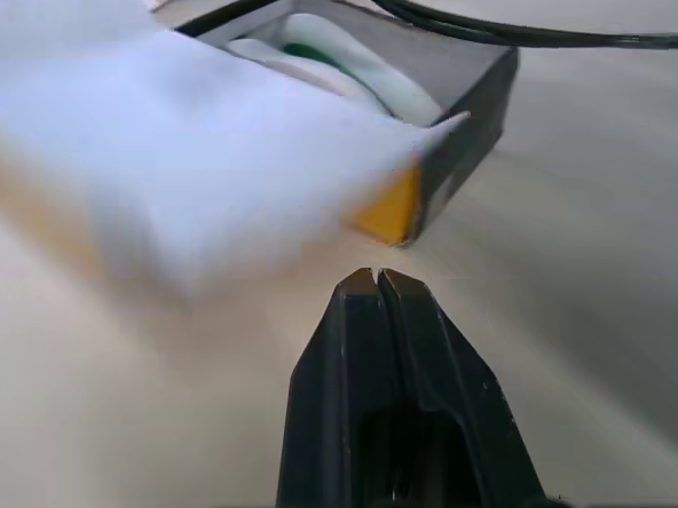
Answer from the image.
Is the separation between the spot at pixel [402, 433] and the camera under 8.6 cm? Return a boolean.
True
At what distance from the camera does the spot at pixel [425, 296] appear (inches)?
3.1 in.
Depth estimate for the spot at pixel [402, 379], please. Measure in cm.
6.3 cm.
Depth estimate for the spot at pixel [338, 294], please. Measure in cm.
7.9 cm.
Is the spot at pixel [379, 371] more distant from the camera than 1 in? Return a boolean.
True
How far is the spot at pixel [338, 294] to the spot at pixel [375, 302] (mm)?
8 mm.
